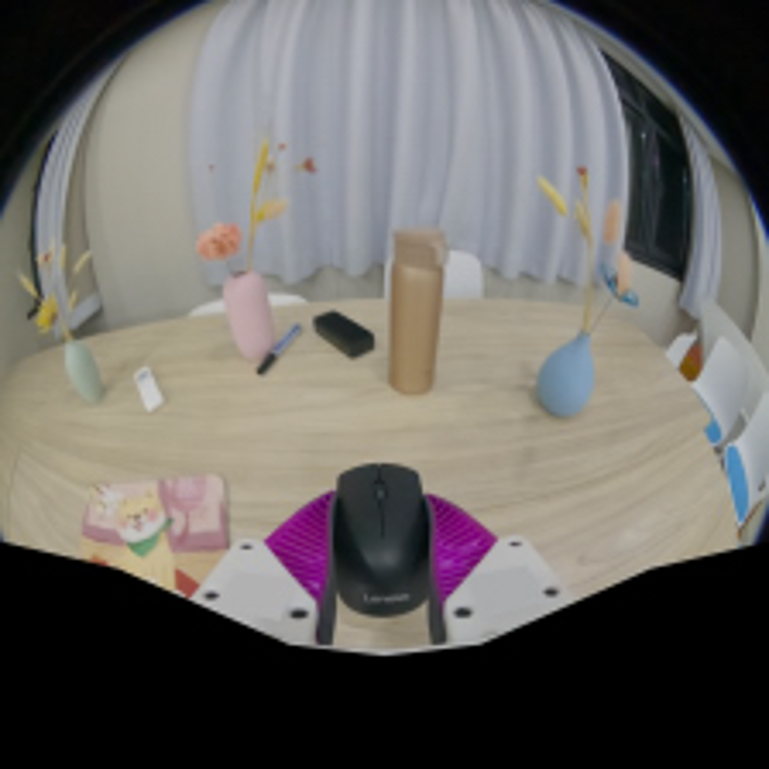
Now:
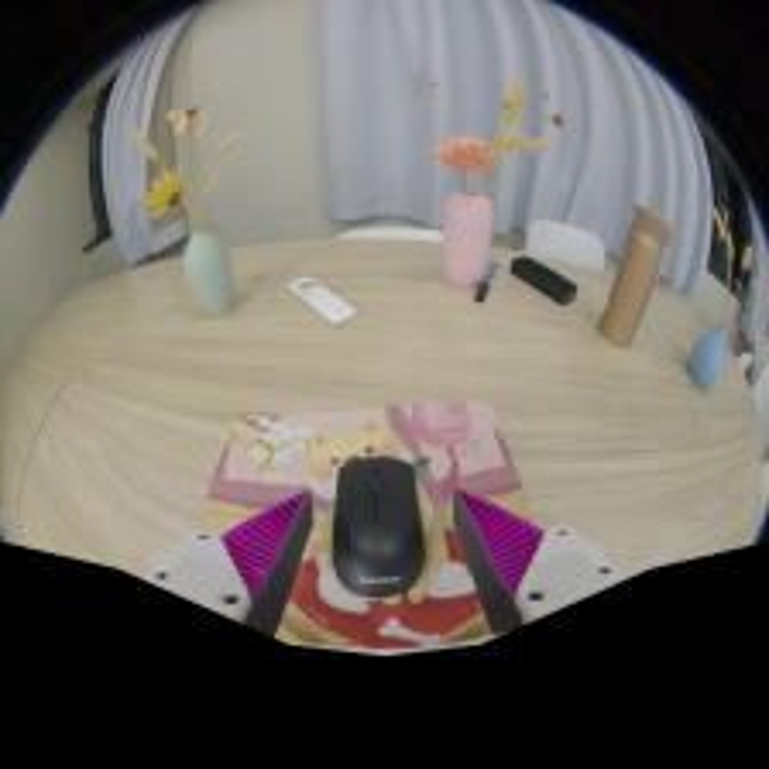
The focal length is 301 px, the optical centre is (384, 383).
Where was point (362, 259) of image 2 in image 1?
[193, 339]
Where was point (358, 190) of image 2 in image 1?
hidden
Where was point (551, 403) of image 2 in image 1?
[282, 473]
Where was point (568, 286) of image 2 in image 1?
[364, 336]
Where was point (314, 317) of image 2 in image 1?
[141, 405]
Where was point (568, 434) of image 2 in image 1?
[288, 504]
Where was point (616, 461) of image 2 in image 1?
hidden
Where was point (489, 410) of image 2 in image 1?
[221, 482]
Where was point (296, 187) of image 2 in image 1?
[177, 257]
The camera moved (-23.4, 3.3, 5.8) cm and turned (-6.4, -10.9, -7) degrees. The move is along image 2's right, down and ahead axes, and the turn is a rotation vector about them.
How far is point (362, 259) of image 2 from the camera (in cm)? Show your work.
Same point in image 1: (193, 339)
Lens distortion: too large to triangulate
Estimated depth: about 52.2 cm
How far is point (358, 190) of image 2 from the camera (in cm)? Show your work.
Same point in image 1: hidden, so can't triangulate
Estimated depth: about 82.3 cm
